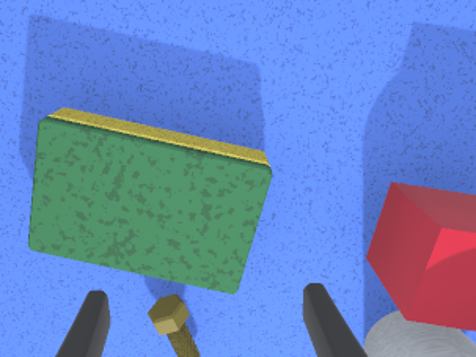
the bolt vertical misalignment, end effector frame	2.2 inches down.
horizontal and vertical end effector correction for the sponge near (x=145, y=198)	1.0 inches left; 0.8 inches up.
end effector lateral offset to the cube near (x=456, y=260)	3.8 inches right.
